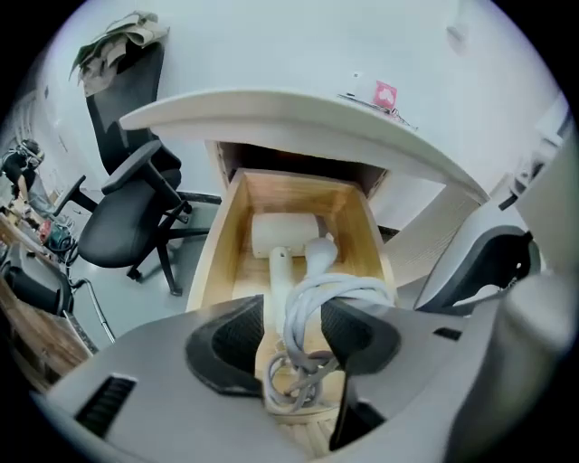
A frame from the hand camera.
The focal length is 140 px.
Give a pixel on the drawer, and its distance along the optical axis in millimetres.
x=211, y=261, 128 mm
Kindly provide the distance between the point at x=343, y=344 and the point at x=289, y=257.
Estimated: 135 mm.
